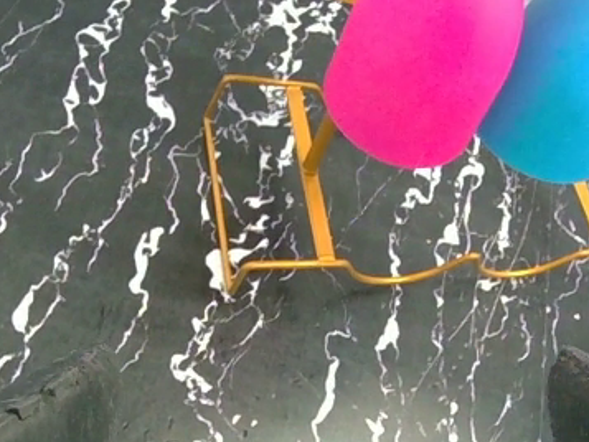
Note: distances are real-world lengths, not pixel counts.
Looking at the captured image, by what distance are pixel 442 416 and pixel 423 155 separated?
0.221 meters

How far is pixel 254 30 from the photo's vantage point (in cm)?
62.0

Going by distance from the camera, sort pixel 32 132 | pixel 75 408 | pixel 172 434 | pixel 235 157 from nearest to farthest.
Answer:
1. pixel 75 408
2. pixel 172 434
3. pixel 32 132
4. pixel 235 157

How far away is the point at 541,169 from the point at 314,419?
215 millimetres

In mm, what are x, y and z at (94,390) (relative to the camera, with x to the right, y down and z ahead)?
(-38, 33, 137)

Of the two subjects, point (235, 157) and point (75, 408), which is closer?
point (75, 408)

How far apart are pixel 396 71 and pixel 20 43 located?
34.4 cm

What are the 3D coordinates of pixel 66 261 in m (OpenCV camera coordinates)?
(-0.145, 0.027, 0.469)

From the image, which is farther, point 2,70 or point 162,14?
point 162,14

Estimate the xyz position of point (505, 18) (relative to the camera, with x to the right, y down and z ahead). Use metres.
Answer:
(0.089, -0.084, 0.300)

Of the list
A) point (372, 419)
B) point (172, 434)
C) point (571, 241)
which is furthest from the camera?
point (571, 241)

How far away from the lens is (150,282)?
0.476 m

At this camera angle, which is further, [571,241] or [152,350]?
[571,241]

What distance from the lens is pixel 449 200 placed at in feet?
1.913

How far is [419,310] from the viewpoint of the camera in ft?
1.709

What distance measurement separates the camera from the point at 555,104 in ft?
1.099

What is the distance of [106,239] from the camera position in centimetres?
48.3

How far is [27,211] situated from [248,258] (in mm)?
148

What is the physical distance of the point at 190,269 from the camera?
489mm

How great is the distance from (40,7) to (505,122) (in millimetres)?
384

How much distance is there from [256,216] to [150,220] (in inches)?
2.96

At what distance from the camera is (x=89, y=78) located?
547 mm

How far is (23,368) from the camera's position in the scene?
42.7 centimetres
